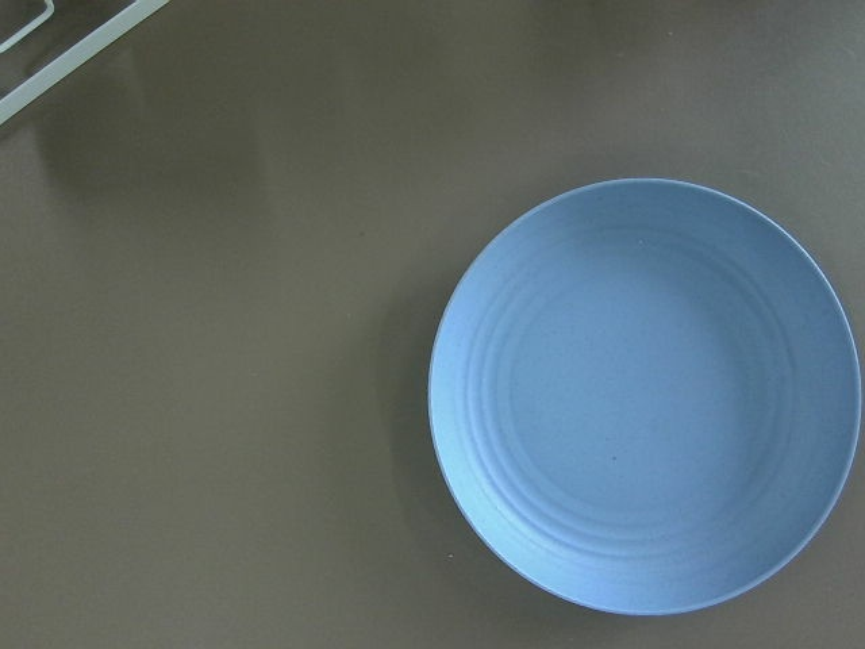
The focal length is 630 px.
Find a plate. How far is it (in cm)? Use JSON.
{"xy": [644, 368], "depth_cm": 35.1}
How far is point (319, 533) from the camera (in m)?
0.346
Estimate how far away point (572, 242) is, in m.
0.344
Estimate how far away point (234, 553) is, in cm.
34.5
